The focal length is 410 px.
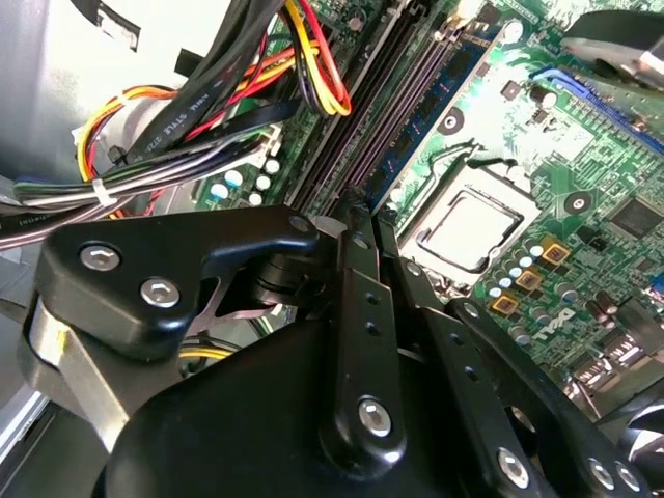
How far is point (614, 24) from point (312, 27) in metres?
0.08

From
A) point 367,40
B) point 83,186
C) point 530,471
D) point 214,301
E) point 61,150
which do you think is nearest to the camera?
point 530,471

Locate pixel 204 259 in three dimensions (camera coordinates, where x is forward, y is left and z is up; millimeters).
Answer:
(84, 26, -3)

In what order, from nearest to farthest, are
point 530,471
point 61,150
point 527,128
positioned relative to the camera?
point 530,471, point 527,128, point 61,150

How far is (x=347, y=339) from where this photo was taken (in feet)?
0.25

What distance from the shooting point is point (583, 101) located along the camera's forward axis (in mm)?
163

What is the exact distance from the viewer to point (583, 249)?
202 millimetres

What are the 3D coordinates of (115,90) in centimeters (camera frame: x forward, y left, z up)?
(18.6, 9.8, 7.1)

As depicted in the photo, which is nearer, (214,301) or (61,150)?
(214,301)

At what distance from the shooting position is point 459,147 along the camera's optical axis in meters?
0.18

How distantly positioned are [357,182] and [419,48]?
5.8cm

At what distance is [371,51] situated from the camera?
0.465 ft

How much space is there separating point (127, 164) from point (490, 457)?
120mm

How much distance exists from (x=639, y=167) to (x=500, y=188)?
62 mm

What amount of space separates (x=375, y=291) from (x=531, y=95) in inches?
4.68

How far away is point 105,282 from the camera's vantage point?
67 mm

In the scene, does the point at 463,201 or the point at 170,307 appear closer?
the point at 170,307

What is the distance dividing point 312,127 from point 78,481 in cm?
20.5

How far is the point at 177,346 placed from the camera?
71mm

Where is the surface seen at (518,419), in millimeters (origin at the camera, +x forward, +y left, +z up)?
(97, -45, -41)

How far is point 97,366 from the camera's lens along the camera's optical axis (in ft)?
0.21

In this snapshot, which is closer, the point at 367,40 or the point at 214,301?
the point at 214,301

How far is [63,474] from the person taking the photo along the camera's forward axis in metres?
0.20
